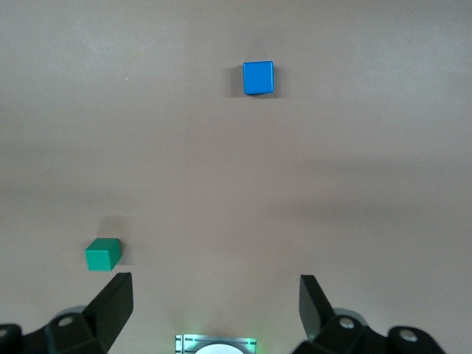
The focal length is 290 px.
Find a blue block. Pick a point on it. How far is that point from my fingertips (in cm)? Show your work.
Where the fingertips would meet: pixel (219, 282), depth ~ 16.4 cm
Blue block: pixel (258, 73), depth ~ 46.6 cm
Forward = object depth - fingertip depth = 46.6 - 16.4 = 30.2 cm
Right of the fingertips ~ 4.5 cm
Down from the fingertips ~ -23.1 cm
Total distance = sqrt(forward**2 + right**2 + down**2) = sqrt(30.2**2 + 4.5**2 + (-23.1)**2) = 38.3 cm
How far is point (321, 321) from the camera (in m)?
0.114
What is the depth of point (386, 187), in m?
0.572
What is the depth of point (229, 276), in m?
0.637
